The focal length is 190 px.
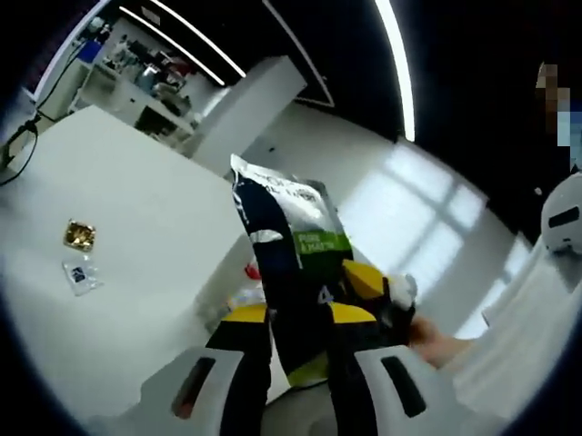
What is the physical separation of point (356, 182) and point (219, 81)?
193.16 inches

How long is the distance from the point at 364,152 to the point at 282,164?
1.437 m

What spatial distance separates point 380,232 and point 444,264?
990mm

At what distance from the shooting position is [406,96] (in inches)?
59.59

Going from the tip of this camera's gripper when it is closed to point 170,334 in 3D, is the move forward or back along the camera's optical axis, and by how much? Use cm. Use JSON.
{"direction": "forward", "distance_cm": 8.1}

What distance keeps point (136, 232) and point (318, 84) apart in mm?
3527

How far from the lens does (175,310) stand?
254 mm

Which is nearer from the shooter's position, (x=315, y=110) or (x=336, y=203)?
(x=336, y=203)

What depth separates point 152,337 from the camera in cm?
17.6

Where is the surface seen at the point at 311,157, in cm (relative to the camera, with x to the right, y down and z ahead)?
(27.5, -99.8, 314.2)

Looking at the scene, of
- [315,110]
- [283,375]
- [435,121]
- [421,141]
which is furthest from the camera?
[315,110]

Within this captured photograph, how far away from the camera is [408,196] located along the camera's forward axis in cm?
228.0

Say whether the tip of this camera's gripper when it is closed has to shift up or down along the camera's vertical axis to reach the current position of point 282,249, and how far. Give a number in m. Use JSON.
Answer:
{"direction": "up", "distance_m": 0.031}

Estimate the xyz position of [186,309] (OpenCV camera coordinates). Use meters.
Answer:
(-0.192, 0.164, 0.275)

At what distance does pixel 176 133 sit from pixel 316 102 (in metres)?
2.676

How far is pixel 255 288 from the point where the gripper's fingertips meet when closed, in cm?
20.3

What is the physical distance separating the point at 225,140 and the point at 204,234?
2.653 meters

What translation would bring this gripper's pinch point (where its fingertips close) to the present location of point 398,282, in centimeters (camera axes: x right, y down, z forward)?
(14.8, 4.1, 10.8)

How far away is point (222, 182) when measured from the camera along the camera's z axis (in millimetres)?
1175

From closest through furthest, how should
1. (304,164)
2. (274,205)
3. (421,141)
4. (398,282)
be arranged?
(274,205)
(398,282)
(421,141)
(304,164)

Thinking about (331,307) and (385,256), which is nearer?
(331,307)

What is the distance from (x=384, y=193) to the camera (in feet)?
8.056

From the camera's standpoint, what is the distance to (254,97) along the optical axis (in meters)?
2.508

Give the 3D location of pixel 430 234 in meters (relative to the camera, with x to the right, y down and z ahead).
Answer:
(1.729, 0.229, 2.020)

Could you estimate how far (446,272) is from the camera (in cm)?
178.9

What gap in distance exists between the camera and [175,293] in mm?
282

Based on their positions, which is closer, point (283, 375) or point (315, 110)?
point (283, 375)
